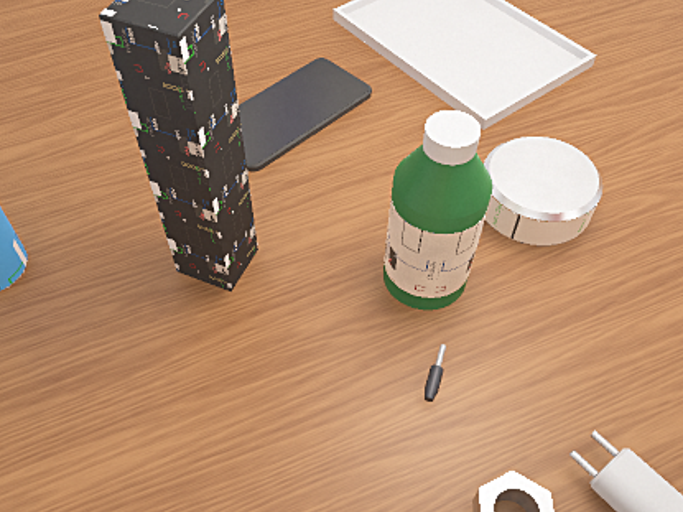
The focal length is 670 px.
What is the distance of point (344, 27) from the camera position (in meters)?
0.658

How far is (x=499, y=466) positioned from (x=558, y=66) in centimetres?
38.7

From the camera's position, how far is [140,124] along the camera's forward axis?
36.4 centimetres

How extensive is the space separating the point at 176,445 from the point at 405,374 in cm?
14.8

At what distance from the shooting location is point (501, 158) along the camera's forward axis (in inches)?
19.61

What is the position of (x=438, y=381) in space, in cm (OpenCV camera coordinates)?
(6.0, 7.8, 41.5)

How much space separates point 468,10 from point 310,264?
1.136ft

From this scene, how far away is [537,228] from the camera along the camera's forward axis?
0.473 meters

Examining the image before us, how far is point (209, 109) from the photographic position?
35.3cm

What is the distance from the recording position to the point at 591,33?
2.153ft

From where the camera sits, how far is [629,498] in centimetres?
35.9

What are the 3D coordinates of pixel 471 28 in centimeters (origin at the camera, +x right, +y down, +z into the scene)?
(12.4, -21.6, 65.5)

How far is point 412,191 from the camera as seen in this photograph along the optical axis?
0.386 m

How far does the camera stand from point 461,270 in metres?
0.432

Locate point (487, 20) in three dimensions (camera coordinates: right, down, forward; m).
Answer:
(0.141, -0.227, 0.663)
